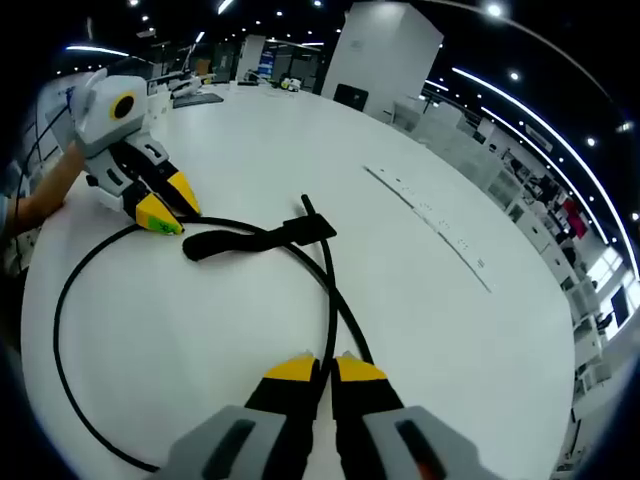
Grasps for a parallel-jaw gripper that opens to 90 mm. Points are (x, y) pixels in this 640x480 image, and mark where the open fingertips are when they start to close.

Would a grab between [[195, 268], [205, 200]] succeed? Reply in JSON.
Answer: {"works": true}

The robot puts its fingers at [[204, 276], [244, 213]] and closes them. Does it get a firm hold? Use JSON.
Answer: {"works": true}

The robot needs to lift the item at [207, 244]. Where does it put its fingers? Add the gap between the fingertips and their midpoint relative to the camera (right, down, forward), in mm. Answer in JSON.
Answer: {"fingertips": [[215, 204], [223, 275]], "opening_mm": 86, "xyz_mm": [-90, -17, 165]}

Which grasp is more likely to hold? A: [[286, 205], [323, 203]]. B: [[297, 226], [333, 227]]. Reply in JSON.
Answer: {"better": "A", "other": "misses"}

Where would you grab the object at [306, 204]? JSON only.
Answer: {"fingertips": [[294, 207], [319, 204]]}

